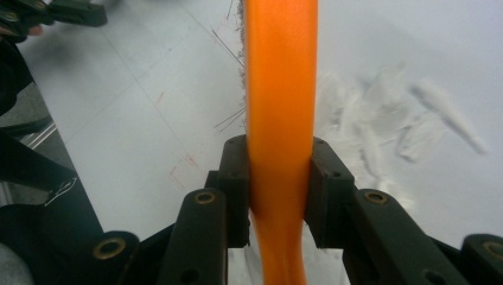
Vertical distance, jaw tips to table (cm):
10.0
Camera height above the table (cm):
20.9
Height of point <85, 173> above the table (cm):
0.0
